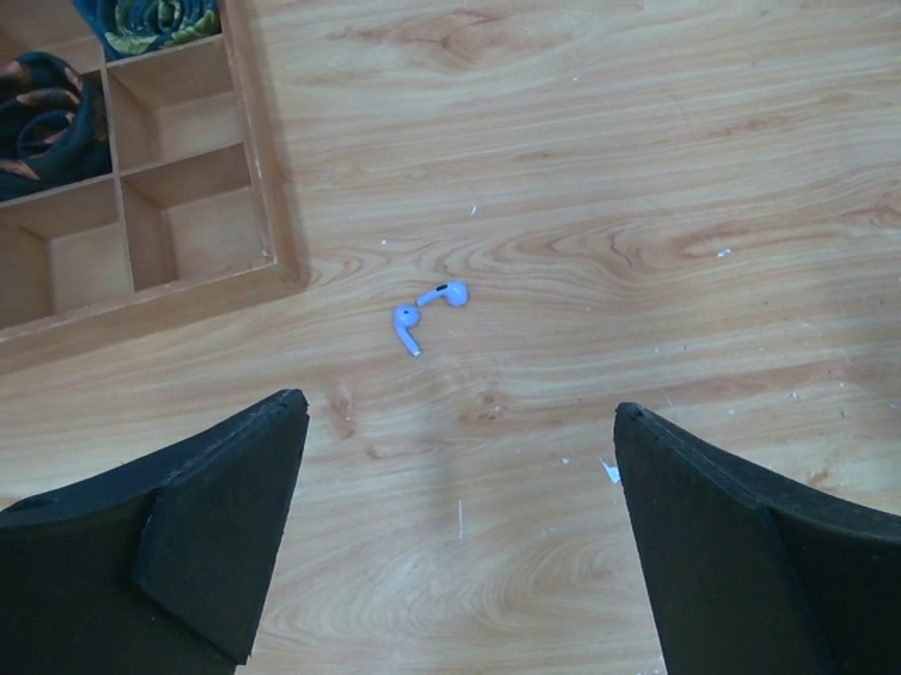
Prompt: If we only count the gripper's forward direction, how far is the wooden tray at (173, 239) from the fingertips, in cm? Leave out the unit.
Response: 21.0

Prompt: Where's the wooden tray relative to the claw, left or right?
Response: left

Prompt: Which way is the lilac earbud at (404, 315) from the gripper, left or right?
Response: left

